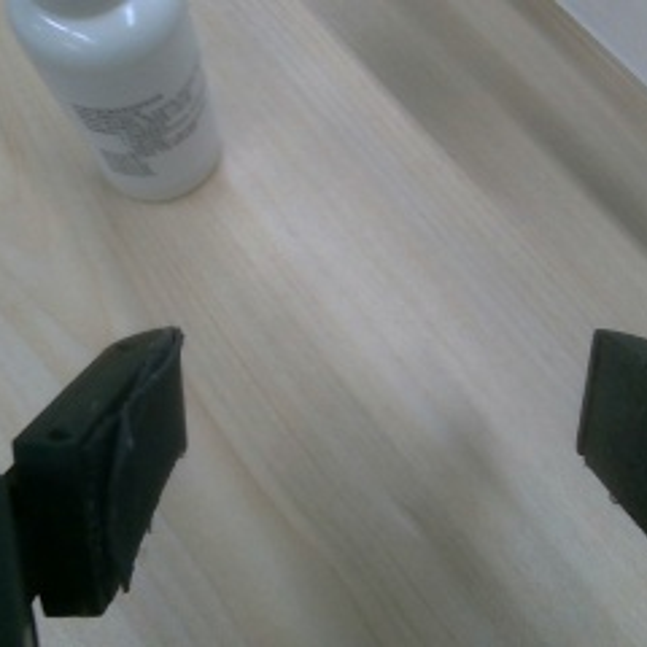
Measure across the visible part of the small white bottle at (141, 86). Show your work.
Real size ~ 2.8 cm
Edges: (65, 105), (204, 72)
Size in pixels = sqrt((204 - 65)**2 + (105 - 72)**2) = 143 px
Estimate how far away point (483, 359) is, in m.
0.14
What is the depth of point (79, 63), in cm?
9.8
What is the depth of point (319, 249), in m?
0.14
